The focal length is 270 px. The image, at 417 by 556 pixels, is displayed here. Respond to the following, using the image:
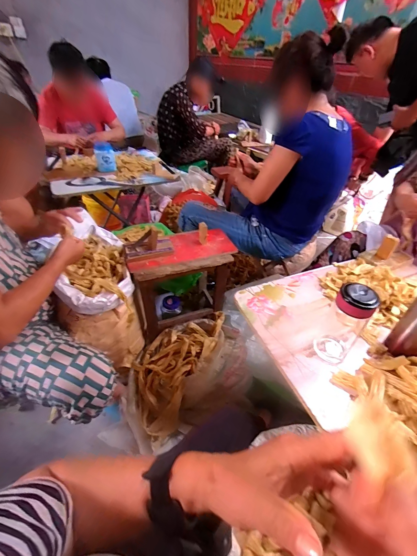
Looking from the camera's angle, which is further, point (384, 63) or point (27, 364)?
point (384, 63)

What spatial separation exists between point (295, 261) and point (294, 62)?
873 millimetres

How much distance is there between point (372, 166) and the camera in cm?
138.4

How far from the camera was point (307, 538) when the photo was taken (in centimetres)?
15.9

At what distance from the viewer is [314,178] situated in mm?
969

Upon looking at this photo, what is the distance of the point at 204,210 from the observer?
1.168 m

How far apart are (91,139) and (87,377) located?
1492 millimetres

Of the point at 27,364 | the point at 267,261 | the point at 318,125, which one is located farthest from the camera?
the point at 267,261

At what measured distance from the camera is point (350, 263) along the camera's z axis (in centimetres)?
81.0

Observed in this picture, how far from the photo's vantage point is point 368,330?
2.101 feet

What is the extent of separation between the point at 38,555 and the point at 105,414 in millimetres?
796

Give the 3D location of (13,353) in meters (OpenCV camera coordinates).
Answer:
(-0.468, 0.180, 0.656)

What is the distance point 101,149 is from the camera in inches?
48.14

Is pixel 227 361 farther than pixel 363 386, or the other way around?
pixel 227 361

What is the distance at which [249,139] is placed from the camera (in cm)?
220.5

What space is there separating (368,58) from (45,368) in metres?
1.737

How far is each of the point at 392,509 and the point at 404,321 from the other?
500mm

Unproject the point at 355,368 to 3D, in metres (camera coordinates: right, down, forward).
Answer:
(0.302, 0.186, 0.562)

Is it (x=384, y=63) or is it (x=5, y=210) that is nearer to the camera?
(x=5, y=210)

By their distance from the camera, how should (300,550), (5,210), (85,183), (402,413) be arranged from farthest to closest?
1. (85,183)
2. (5,210)
3. (402,413)
4. (300,550)

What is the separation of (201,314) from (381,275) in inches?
24.63

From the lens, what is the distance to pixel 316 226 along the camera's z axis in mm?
1112

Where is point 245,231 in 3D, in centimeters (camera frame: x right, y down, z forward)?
(15.0, -18.7, 111.0)
